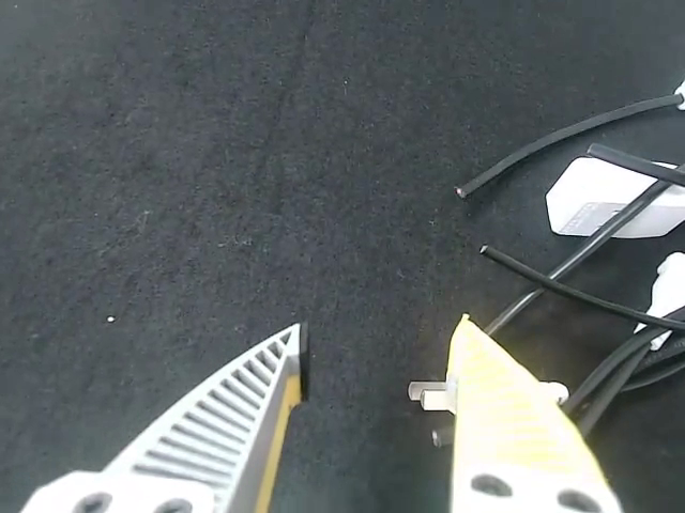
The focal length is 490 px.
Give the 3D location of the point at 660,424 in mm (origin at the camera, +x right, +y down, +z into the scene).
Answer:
(115, 61, 170)

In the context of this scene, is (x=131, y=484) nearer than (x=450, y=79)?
Yes

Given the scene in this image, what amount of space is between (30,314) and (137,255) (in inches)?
1.74

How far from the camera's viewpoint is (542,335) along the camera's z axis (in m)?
0.184

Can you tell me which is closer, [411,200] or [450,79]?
[411,200]

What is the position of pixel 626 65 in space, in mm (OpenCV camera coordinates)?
(151, -95, 249)

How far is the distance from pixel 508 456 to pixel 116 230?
174 millimetres

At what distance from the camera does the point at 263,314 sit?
18.7cm

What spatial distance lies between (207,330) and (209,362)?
12mm

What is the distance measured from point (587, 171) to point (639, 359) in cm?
7.1

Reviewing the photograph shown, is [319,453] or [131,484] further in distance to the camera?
[319,453]

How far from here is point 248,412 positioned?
9.4 cm

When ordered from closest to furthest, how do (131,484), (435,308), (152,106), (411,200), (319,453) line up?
(131,484)
(319,453)
(435,308)
(411,200)
(152,106)

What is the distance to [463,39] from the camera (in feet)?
0.841

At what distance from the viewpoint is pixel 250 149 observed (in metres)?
0.223

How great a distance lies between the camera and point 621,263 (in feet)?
0.650

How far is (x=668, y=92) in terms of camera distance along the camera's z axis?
0.791 feet

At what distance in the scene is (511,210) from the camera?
0.209 m

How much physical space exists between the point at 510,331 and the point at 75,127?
21.1 centimetres

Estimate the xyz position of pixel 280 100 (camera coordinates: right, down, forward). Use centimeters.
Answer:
(-2.4, -7.3, 23.7)

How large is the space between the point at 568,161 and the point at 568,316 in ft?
0.247

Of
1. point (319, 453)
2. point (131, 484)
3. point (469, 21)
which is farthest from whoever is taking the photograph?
point (469, 21)

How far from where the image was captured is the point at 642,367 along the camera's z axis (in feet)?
0.581
